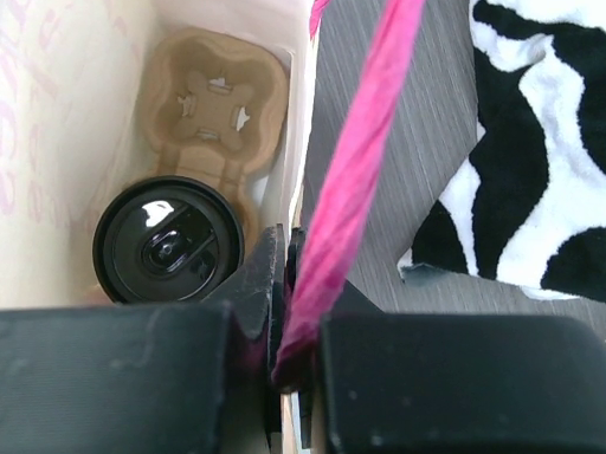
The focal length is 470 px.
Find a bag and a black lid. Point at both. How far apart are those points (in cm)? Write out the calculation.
Bag: pixel (28, 143), depth ≈ 22.4 cm
Black lid: pixel (167, 241), depth ≈ 27.3 cm
Difference across the image ≈ 7.6 cm
Depth difference = 27.3 − 22.4 = 4.9 cm
Straight-line distance = √(difference across the image² + depth difference²) = √(7.6² + 4.9²) = 9.0 cm
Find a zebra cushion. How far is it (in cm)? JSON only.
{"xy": [562, 200], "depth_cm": 29.7}
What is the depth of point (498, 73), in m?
0.325
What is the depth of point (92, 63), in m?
0.268
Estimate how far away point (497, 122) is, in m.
0.339
